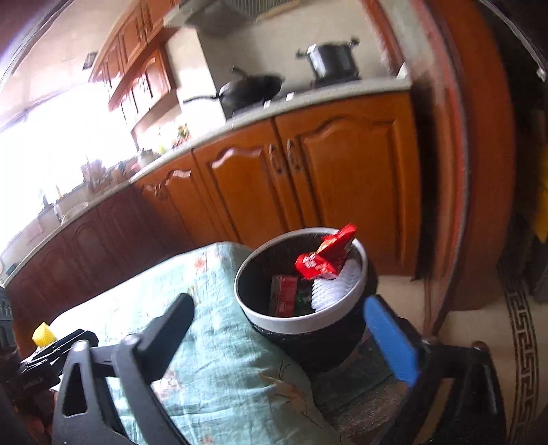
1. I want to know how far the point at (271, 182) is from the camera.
Approx. 79.8 centimetres
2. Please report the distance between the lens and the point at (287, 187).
Approx. 77.8 centimetres
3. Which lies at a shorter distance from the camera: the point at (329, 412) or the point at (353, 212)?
The point at (329, 412)
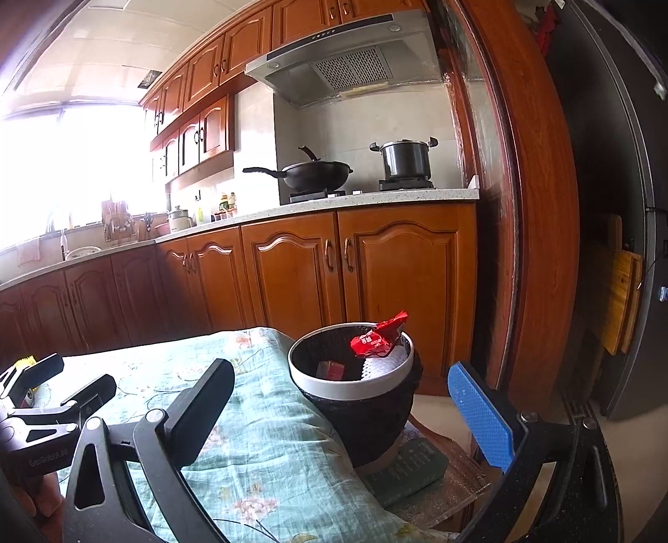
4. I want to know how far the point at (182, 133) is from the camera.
Approx. 138.8 centimetres
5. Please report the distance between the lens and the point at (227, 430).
Approx. 25.3 centimetres
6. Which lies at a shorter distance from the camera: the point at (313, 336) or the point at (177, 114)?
The point at (313, 336)
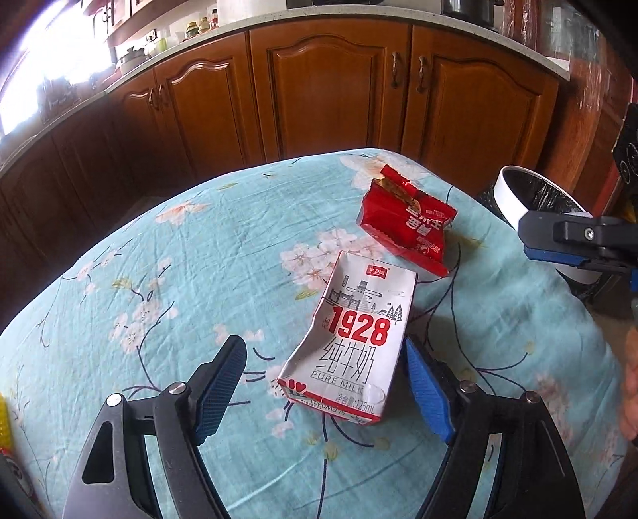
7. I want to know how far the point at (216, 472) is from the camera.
Approx. 9.5 centimetres
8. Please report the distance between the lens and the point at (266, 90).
Approx. 59.0 centimetres
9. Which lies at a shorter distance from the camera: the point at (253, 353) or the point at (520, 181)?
The point at (253, 353)
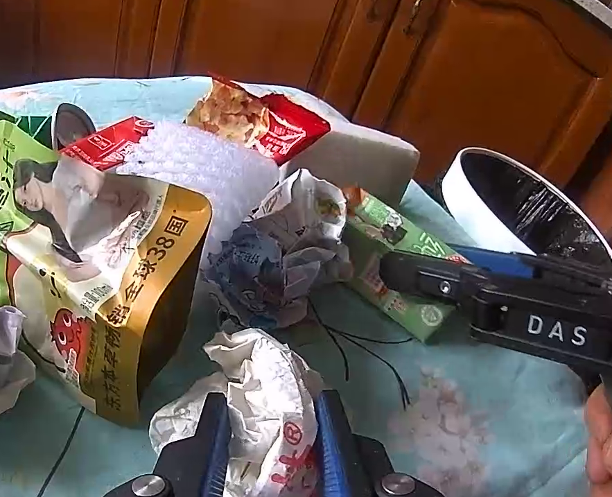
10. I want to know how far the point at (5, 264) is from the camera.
Approx. 14.2 centimetres
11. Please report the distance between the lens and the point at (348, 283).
Approx. 22.5 centimetres
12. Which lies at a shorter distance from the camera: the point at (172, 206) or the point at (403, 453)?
The point at (172, 206)
